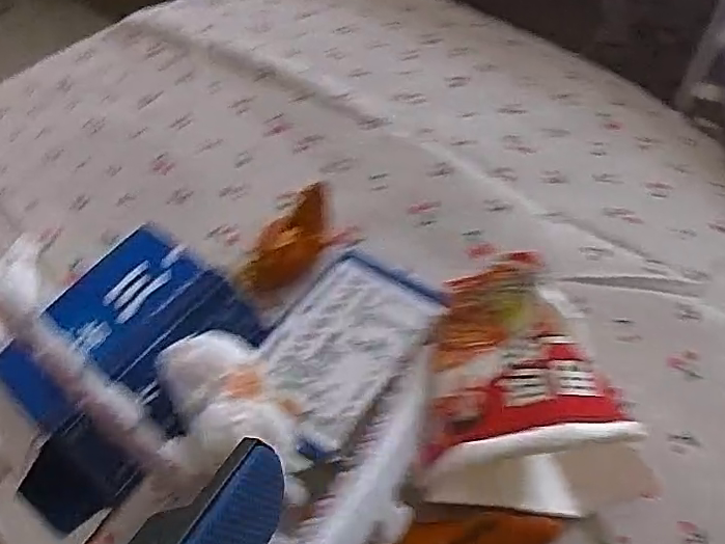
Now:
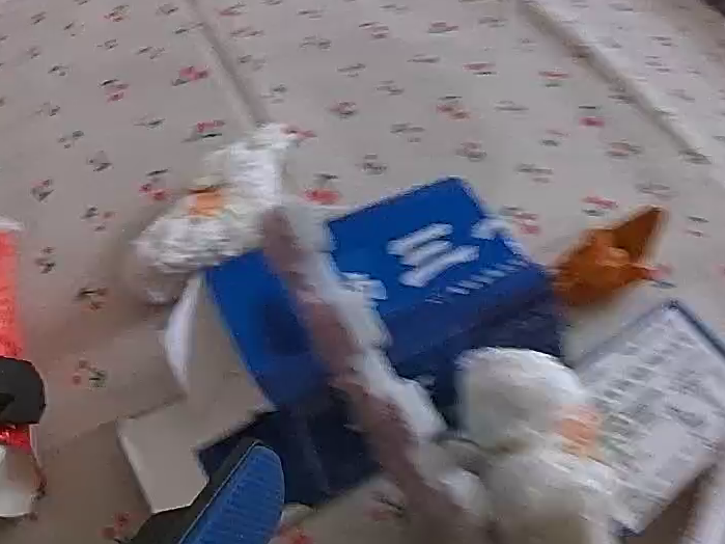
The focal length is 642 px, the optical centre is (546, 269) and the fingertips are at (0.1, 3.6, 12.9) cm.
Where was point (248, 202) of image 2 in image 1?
[13, 304]
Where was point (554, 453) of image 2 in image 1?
[221, 403]
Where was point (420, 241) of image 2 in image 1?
[128, 283]
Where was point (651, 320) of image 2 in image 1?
[328, 276]
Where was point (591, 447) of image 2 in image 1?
[260, 392]
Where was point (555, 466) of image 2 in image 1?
[220, 413]
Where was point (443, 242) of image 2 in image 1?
[144, 277]
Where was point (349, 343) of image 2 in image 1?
[69, 375]
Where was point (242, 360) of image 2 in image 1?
[32, 418]
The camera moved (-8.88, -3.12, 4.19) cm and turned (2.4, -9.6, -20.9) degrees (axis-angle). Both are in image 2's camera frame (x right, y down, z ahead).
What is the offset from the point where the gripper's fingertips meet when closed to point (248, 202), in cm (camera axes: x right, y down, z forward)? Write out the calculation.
In image 1: (13, 304)
Lens distortion: too large to triangulate
Depth ≈ 21.8 cm
Right of the camera ≈ -11.0 cm
Down from the camera ≈ -2.4 cm
Offset = (right, down, depth) - fingertips = (-11.0, -2.4, 21.8) - (0.1, 3.6, 12.9) = (-11.1, -6.0, 8.9) cm
Would the fingertips close on that exact spot? no
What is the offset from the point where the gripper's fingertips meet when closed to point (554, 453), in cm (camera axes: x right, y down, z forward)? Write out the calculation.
In image 1: (221, 403)
Lens distortion: too large to triangulate
Depth ≈ 16.5 cm
Right of the camera ≈ 0.2 cm
Down from the camera ≈ 4.9 cm
Offset = (right, down, depth) - fingertips = (0.2, 4.9, 16.5) - (0.1, 3.6, 12.9) = (0.1, 1.3, 3.6) cm
Would the fingertips close on that exact spot? no
